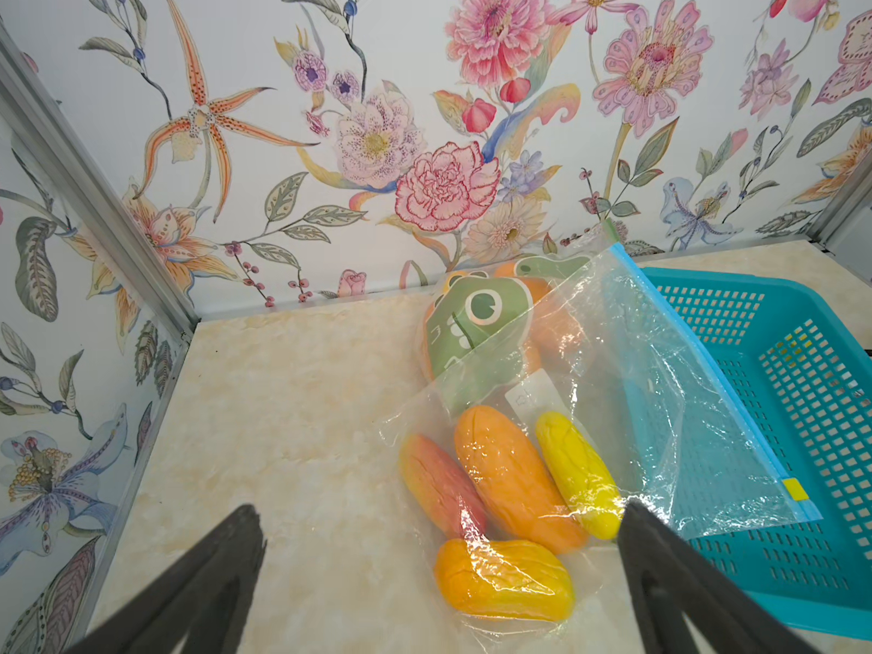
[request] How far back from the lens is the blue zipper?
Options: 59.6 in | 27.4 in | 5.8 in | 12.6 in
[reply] 12.6 in
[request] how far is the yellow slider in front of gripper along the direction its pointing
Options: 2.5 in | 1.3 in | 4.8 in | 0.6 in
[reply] 4.8 in
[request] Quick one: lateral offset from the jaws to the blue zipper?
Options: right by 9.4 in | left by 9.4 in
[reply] right by 9.4 in
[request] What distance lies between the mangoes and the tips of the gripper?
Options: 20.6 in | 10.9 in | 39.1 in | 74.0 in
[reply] 10.9 in
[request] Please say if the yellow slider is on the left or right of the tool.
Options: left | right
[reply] right
